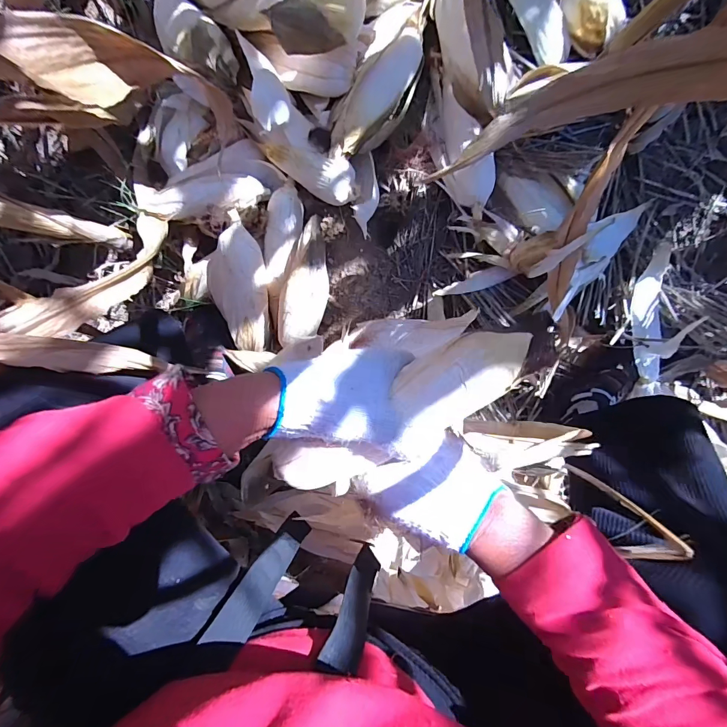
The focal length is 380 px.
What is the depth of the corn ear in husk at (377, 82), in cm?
52.6
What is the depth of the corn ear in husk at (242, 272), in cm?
58.2
